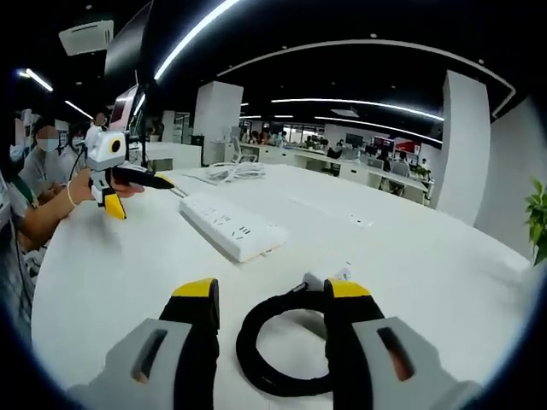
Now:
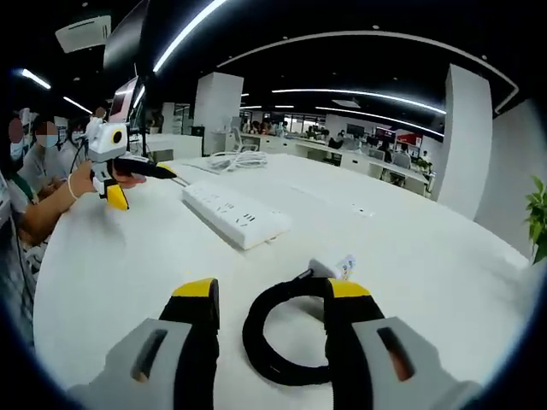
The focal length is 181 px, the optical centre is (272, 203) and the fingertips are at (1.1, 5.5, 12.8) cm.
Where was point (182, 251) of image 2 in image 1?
[178, 263]
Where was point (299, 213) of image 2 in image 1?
[296, 226]
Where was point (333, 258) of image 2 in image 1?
[328, 272]
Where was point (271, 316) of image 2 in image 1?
[265, 329]
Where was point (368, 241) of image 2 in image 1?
[366, 252]
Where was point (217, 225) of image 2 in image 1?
[213, 238]
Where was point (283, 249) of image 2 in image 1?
[279, 262]
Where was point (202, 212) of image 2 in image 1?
[200, 224]
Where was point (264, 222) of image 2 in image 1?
[260, 235]
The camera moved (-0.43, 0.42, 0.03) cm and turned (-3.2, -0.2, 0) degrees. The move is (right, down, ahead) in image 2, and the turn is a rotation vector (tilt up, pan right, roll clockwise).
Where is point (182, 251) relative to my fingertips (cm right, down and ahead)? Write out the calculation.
Same point in image 1: (178, 263)
Lens distortion: too large to triangulate
Depth ~ 19.9 cm
Right of the camera ~ -11.2 cm
Down from the camera ~ 6.0 cm
Offset = (right, down, depth) - fingertips = (-11.2, 6.0, 19.9) - (1.1, 5.5, 12.8) = (-12.3, 0.5, 7.1) cm
Between the fingers? no
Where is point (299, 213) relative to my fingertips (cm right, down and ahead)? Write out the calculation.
Same point in image 1: (296, 226)
Lens distortion: small
Without the rotation = (296, 226) rotated by (3.2, 0.2, 0) degrees = (297, 216)
Parallax in y = 216 - 213 = 3 px, too small to triangulate
Depth ~ 33.7 cm
Right of the camera = (x - centre x) * depth / focal length = (299 - 272) * 33.7 / 181 = 5.0 cm
Down from the camera = (y - centre y) * depth / focal length = (213 - 203) * 33.7 / 181 = 1.9 cm
Offset = (right, down, depth) - fingertips = (5.0, 1.9, 33.7) - (1.1, 5.5, 12.8) = (3.9, -3.6, 20.9) cm
Between the fingers? no
